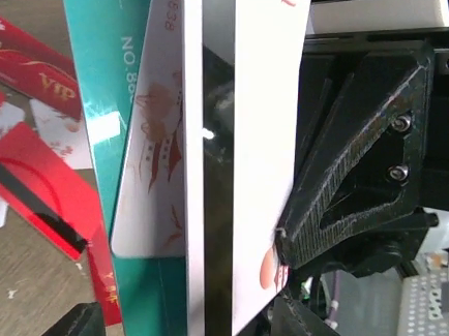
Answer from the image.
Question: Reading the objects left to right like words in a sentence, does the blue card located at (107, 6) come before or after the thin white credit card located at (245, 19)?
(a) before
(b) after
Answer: (a)

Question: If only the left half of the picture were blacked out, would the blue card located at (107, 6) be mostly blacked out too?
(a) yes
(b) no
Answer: (a)

